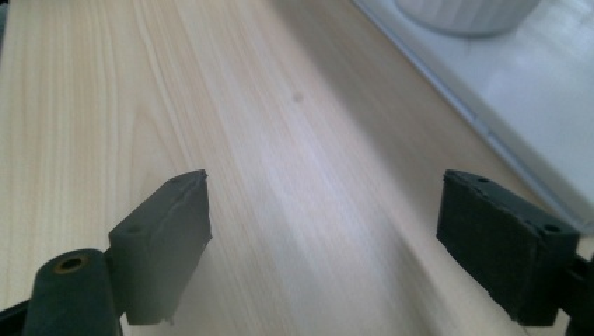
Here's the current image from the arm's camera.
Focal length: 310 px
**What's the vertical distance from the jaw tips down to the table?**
1.9 centimetres

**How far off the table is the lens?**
11.8 centimetres

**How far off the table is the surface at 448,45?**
1.6 centimetres

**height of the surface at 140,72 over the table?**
0.0 centimetres

